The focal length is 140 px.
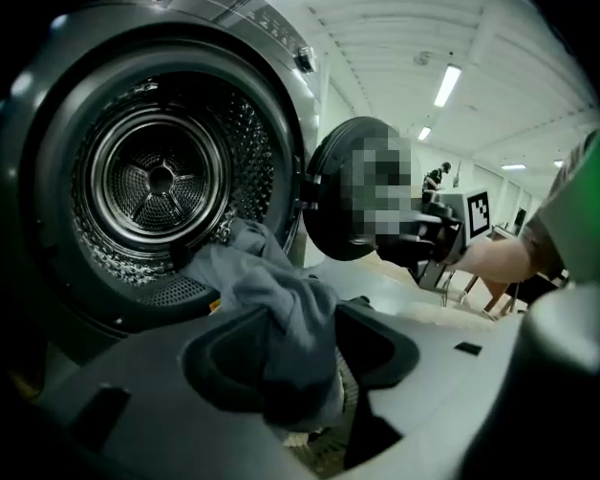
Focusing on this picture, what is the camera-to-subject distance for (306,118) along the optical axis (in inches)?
10.41

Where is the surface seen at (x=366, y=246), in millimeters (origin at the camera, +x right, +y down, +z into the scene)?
(233, 22, 479)

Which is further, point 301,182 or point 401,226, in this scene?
point 301,182

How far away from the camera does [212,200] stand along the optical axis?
575mm

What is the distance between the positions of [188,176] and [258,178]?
0.299 m

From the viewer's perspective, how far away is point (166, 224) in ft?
1.495

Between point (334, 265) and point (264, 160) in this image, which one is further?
point (334, 265)

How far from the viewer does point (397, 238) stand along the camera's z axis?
0.162 meters

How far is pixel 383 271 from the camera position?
1043 mm

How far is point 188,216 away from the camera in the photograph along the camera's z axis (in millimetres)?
528

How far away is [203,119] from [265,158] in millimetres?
309

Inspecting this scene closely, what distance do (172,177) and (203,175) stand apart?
13.7cm

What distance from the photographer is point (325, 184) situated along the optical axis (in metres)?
0.325

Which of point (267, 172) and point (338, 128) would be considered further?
point (267, 172)

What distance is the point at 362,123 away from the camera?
292 mm

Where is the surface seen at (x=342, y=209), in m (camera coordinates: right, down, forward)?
(0.109, -0.078, 0.358)

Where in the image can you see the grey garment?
(280, 308)

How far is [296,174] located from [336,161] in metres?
0.100

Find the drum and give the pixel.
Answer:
(162, 180)
